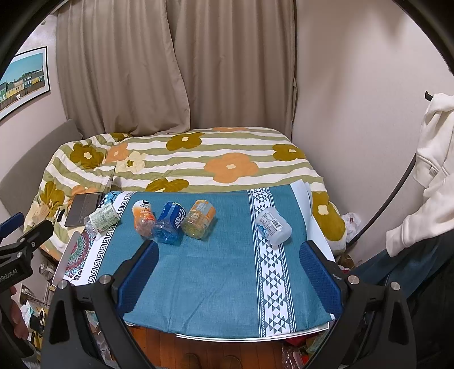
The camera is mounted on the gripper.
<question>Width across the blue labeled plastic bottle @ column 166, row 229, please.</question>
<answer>2.2 inches</answer>
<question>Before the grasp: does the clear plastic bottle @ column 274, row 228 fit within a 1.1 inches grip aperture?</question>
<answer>no</answer>
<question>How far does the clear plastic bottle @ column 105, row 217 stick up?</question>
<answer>2.5 inches</answer>
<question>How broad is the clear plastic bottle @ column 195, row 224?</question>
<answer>2.2 inches</answer>
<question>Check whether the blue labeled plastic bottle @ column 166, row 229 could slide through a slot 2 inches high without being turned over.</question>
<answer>no</answer>
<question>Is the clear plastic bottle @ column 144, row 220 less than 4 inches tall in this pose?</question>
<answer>yes</answer>
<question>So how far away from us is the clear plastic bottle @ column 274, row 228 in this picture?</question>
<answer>14.4 inches</answer>
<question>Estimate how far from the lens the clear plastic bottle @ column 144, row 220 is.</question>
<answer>15.3 inches</answer>
